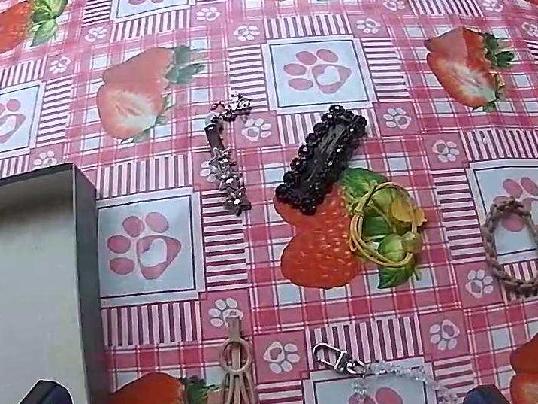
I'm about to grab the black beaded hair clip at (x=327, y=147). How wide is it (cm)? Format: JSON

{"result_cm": 3}

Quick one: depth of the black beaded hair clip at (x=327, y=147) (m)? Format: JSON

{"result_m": 0.30}

